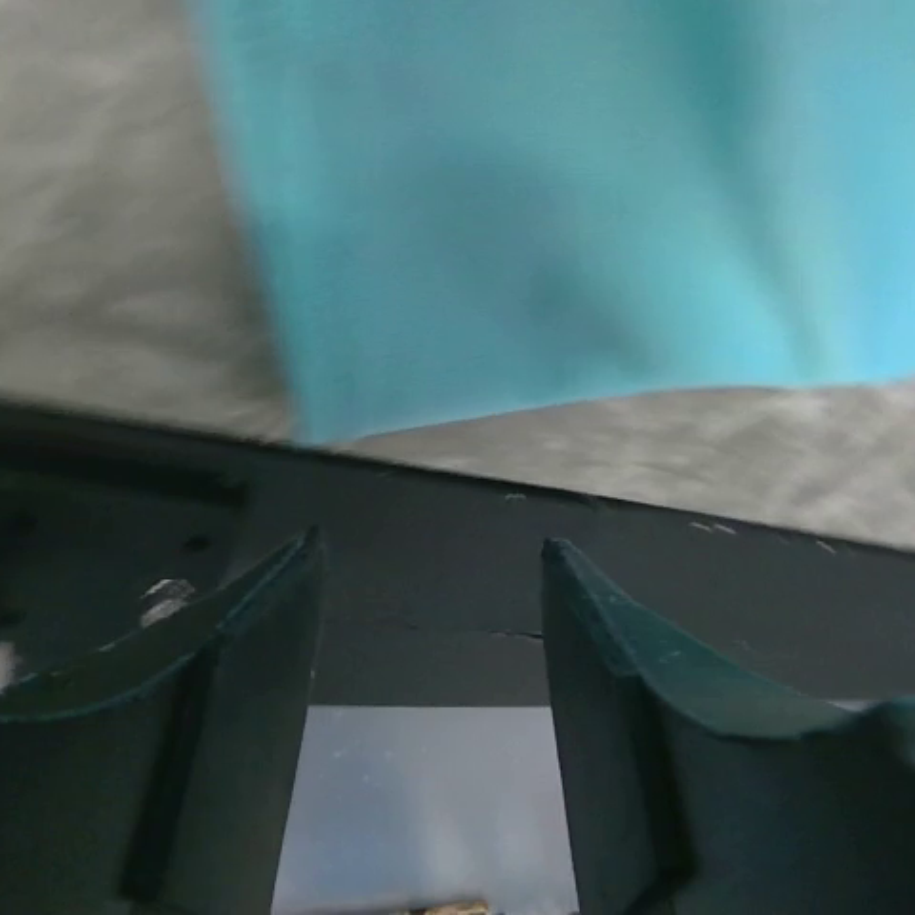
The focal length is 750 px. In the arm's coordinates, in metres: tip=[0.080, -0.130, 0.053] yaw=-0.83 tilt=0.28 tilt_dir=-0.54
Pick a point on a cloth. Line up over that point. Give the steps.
Cloth: at (513, 204)
Spot straight below the gripper: (388, 401)
Offset right in the image ≈ 0.029 m
Offset up in the image ≈ 0.048 m
Image right, in the arm's axes = (cos(yaw), sin(yaw)) = (cos(-0.83), sin(-0.83)) = (0.675, -0.738)
Image up, in the arm's axes = (-sin(yaw), cos(yaw)) = (0.738, 0.675)
Move = offset right * image right + offset up * image up = 0.029 * (0.675, -0.738) + 0.048 * (0.738, 0.675) = (0.055, 0.011) m
New position = tip + move = (0.080, -0.130) + (0.055, 0.011) = (0.135, -0.119) m
Length of the move = sqrt(0.055^2 + 0.011^2) = 0.056 m
Lined up to begin with (within 0.02 m)? 0.056 >= 0.02, so no
